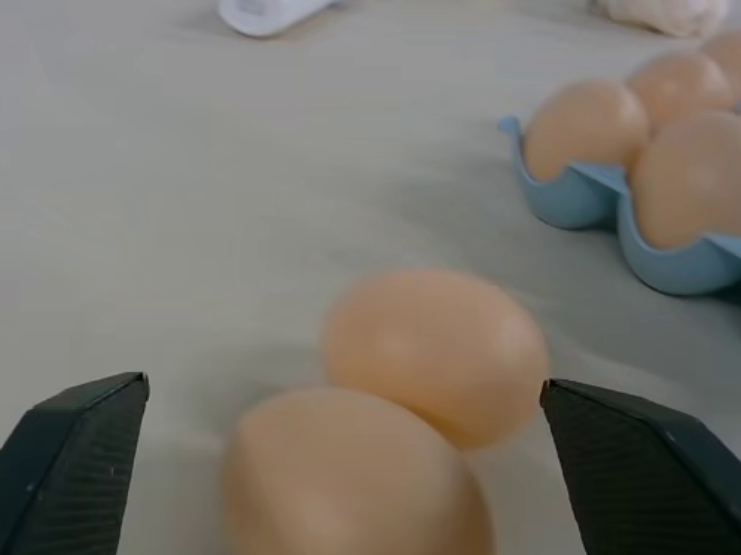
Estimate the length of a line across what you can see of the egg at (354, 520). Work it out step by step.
Real span: about 4.3 cm
Edge pixels: (225, 520), (490, 520)
Span in pixels = 490 - 225 = 265 px
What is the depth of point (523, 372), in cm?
11.7
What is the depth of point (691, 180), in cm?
16.9
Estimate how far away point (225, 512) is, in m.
0.098
